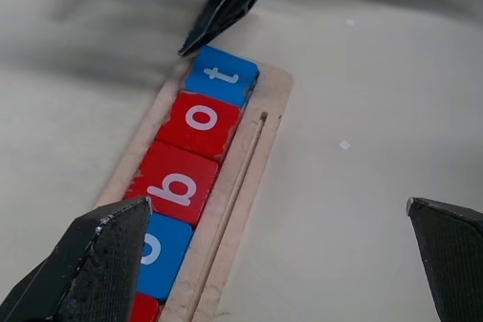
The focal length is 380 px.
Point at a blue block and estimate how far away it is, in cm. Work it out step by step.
Location: (223, 76)
Edge pixels: (194, 66), (252, 88)
Span in pixels = sqrt((252 - 194)^2 + (88 - 66)^2) = 62 px
Physical span ≈ 3.0 cm
Depth = focal length * physical span / span in pixels = 380 * 3.0 / 62 = 18.4 cm
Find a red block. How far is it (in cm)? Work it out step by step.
Location: (176, 177)
Edge pixels: (139, 168), (208, 196)
Span in pixels = sqrt((208 - 139)^2 + (196 - 168)^2) = 74 px
Physical span ≈ 3.1 cm
Depth = focal length * physical span / span in pixels = 380 * 3.1 / 74 = 15.9 cm
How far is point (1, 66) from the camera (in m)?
0.180
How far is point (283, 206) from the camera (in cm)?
16.6
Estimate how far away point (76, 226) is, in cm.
7.5
